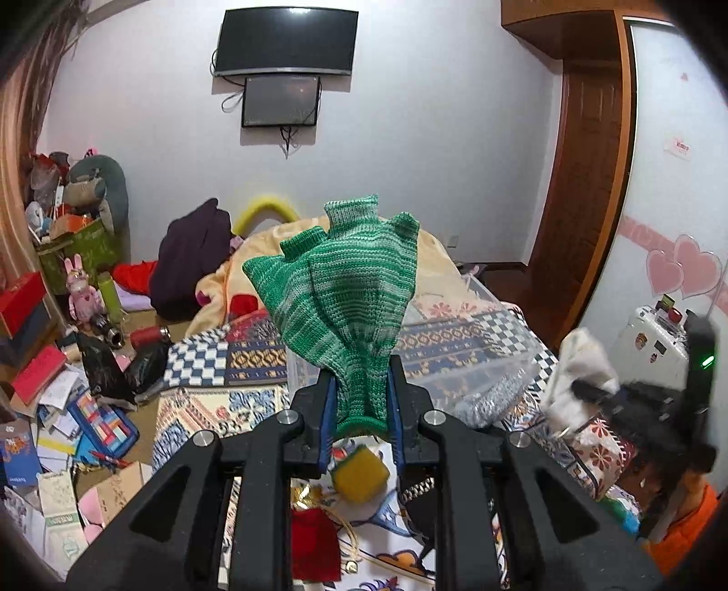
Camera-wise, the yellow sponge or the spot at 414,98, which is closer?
yellow sponge
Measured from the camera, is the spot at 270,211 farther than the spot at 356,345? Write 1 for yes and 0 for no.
1
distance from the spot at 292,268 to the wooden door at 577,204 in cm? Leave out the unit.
233.1
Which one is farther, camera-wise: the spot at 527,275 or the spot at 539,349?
spot at 527,275
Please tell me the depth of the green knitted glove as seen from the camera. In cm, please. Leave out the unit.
10.5
